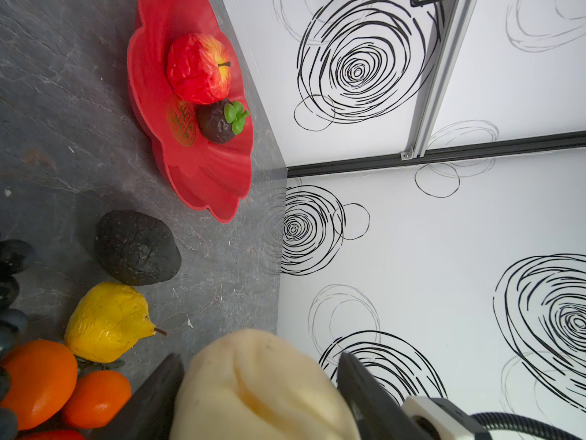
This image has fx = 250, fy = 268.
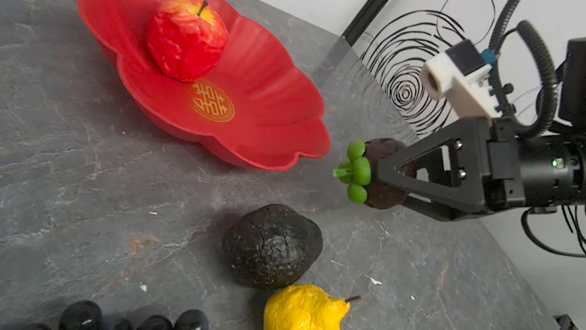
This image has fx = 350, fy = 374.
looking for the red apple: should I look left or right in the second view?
Left.
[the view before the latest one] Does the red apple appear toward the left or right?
Left.
